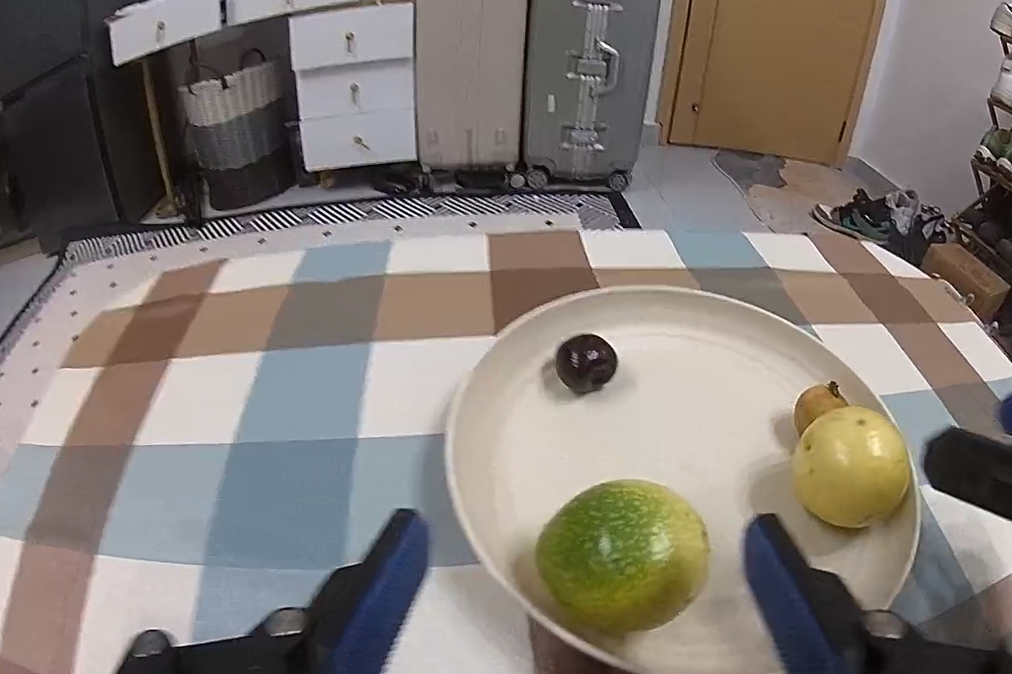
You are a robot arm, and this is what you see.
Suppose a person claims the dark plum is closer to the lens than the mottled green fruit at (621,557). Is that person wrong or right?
wrong
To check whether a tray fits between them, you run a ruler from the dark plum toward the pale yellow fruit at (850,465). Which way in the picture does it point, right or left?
right
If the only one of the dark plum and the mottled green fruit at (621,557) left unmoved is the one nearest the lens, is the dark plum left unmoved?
no
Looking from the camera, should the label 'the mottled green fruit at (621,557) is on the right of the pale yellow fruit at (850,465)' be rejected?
yes
